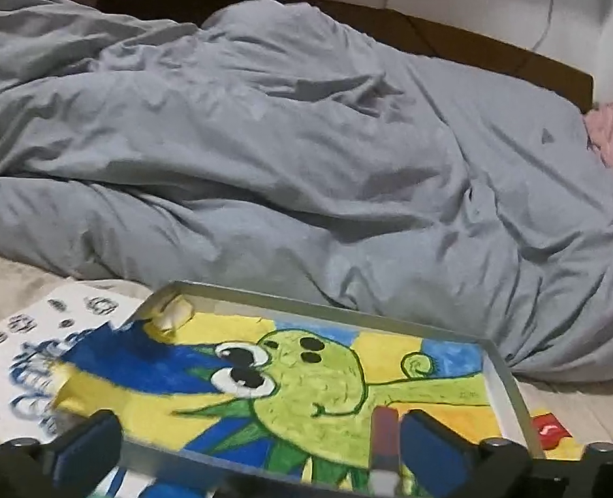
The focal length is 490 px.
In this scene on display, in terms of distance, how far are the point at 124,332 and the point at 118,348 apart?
2.0cm

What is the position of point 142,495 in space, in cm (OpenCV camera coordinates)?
(-10.3, 15.6, 27.0)

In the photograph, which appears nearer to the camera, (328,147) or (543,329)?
(543,329)

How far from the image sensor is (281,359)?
1.495 feet

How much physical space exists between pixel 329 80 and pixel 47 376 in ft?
1.70

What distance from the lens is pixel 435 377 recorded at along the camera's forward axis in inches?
18.11

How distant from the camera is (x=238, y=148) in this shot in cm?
55.3

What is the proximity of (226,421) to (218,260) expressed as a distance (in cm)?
20.2

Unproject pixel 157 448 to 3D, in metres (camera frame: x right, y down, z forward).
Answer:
(-0.091, 0.122, 0.273)

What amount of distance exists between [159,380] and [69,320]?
149 millimetres

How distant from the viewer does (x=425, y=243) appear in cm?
52.6

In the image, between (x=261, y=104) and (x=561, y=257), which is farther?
(x=261, y=104)

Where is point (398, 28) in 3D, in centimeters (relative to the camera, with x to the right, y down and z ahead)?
(26.1, -60.9, 123.3)

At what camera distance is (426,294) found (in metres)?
0.50

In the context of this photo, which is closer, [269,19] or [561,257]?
[561,257]

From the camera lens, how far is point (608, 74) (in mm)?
1269

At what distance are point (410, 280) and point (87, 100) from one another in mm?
465

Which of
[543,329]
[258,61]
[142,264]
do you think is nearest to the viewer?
[543,329]

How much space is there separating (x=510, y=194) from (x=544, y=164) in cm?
8.8

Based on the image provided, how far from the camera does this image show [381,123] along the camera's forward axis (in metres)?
0.62

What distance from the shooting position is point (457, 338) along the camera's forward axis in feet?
1.63

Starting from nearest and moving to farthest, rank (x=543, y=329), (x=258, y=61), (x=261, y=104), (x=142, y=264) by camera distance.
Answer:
(x=543, y=329), (x=142, y=264), (x=261, y=104), (x=258, y=61)

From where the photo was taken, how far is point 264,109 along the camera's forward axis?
582 mm
